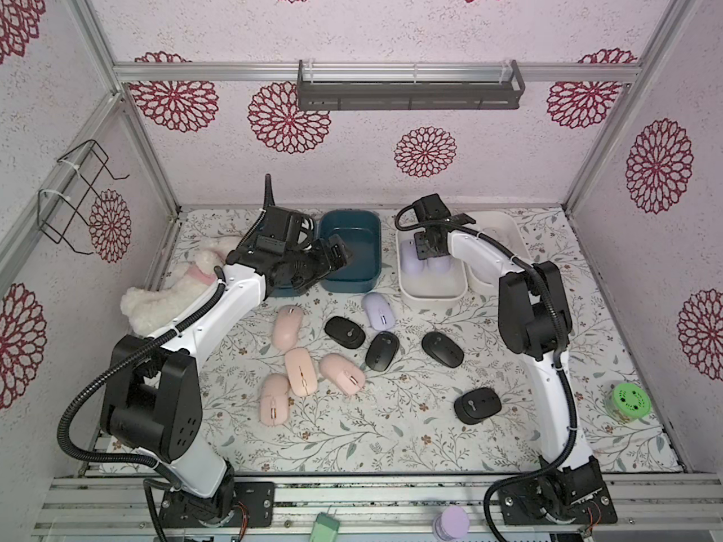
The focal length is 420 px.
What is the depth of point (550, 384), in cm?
64.1
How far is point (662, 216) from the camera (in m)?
0.93
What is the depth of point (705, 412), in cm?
80.8
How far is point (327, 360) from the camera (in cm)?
92.6
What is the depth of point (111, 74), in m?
0.93
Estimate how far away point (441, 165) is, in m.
1.18
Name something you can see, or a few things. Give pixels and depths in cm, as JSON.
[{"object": "green connector block", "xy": [325, 529], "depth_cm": 71.1}, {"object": "purple round cap", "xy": [451, 522], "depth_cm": 65.9}, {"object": "green round toy", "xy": [629, 401], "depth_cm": 83.0}, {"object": "white plush dog toy", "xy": [134, 302], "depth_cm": 95.3}]
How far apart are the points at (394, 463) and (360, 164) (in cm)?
74.8
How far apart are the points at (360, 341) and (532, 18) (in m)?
0.78
